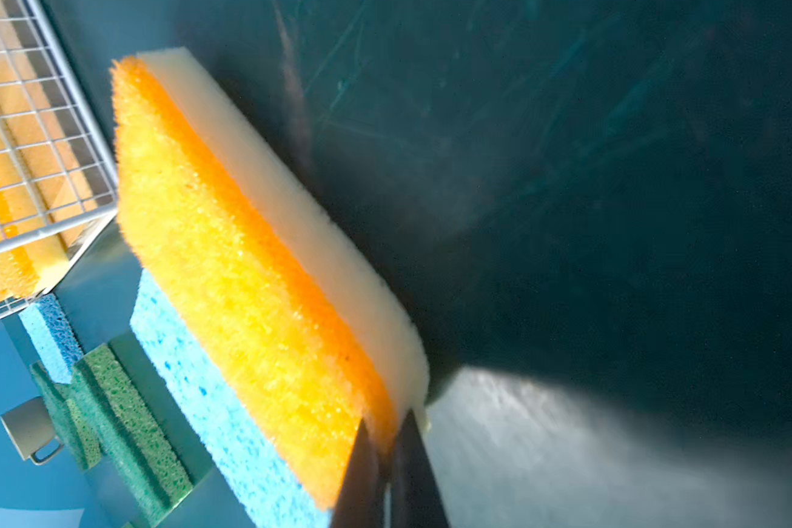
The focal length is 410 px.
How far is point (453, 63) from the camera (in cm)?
7.6
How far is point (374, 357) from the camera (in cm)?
8.6
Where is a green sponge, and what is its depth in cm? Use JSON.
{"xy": [117, 414], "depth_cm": 28.1}
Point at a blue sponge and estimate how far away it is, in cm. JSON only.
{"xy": [291, 523], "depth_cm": 15.3}
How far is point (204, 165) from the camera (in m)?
0.095
